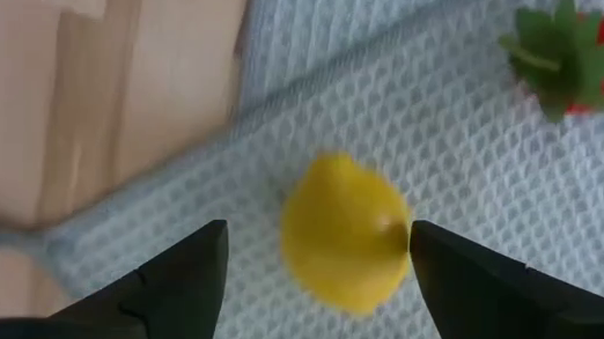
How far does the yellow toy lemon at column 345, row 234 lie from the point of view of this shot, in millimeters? 120 mm.
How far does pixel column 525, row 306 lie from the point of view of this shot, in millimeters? 63 mm.
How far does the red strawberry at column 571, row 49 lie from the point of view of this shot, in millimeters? 131 mm.
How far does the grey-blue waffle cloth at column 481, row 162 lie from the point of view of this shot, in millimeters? 164 mm.
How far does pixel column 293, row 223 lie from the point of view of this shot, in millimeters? 130 mm.
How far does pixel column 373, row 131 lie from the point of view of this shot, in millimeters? 154 mm.
